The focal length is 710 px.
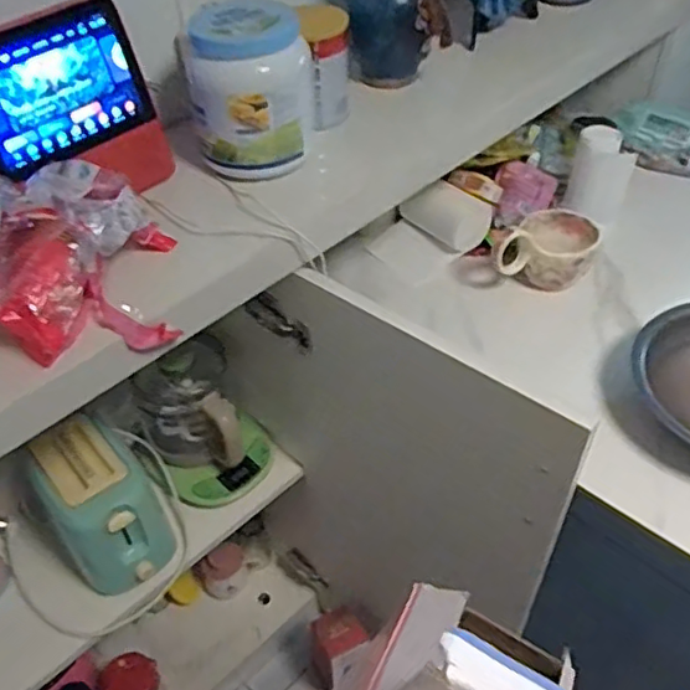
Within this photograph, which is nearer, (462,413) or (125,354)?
(125,354)

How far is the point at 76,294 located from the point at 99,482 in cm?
38.0

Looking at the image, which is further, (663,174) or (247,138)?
(663,174)

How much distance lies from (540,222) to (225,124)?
1.681 ft

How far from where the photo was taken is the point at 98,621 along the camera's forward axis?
1.003 metres

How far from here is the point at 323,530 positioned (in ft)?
4.203

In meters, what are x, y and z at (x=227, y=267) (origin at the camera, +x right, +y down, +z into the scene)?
(-0.126, -0.081, 0.756)

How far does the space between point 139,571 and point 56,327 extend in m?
0.477

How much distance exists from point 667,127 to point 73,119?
1085mm

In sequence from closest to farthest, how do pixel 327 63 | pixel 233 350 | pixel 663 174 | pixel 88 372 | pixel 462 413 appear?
1. pixel 88 372
2. pixel 327 63
3. pixel 233 350
4. pixel 462 413
5. pixel 663 174

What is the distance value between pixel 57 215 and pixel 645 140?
3.686 ft

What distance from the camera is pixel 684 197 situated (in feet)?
4.165

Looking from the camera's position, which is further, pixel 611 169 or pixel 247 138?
pixel 611 169

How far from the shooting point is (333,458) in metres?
1.239

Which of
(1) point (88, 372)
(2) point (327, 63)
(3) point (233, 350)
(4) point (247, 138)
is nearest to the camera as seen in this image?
(1) point (88, 372)

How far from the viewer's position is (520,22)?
1.224 metres

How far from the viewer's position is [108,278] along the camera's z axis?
2.361 ft

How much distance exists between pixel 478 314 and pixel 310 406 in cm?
31.7

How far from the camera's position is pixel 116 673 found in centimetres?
125.6

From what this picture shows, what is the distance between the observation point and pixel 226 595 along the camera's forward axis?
147.6cm

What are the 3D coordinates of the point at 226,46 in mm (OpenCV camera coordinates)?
(-130, -321, 787)

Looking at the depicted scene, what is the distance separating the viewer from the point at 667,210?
1.240 metres

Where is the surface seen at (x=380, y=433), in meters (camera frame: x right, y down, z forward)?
(0.060, 0.155, 1.219)
